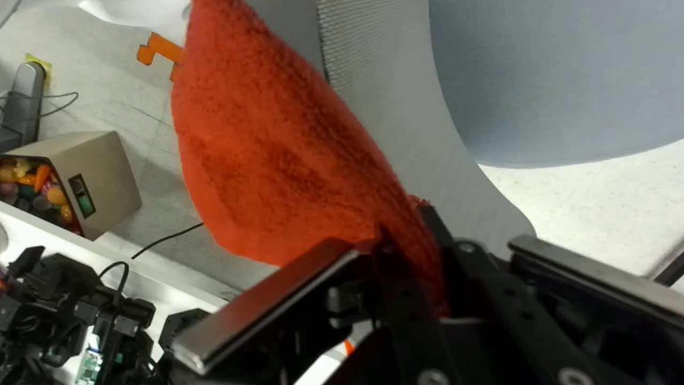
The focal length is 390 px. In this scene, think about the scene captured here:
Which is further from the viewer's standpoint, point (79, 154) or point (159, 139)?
point (159, 139)

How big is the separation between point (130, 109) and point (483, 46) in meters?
1.080

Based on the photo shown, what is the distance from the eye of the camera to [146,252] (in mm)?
1402

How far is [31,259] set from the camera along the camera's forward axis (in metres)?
0.581

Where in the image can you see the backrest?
(390, 102)

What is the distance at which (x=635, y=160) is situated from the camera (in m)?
1.139

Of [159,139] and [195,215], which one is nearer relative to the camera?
[159,139]

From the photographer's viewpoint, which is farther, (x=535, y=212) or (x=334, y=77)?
(x=535, y=212)

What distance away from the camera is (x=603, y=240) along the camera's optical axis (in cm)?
123.7

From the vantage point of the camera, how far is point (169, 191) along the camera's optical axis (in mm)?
1314

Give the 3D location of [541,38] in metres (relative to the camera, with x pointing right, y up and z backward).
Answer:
(0.281, 0.217, -0.550)

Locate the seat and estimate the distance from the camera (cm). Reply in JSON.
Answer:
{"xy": [555, 80], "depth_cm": 56.6}

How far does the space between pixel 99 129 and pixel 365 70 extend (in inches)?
51.07

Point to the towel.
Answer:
(278, 154)

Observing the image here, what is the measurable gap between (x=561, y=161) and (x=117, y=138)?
1237 mm

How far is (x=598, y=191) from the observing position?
1.183 metres

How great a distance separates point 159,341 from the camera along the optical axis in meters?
0.710

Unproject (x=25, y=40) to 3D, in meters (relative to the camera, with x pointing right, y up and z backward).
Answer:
(-0.941, 0.453, -1.171)

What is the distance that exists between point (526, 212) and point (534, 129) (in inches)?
27.47

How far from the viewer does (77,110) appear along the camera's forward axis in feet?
4.065
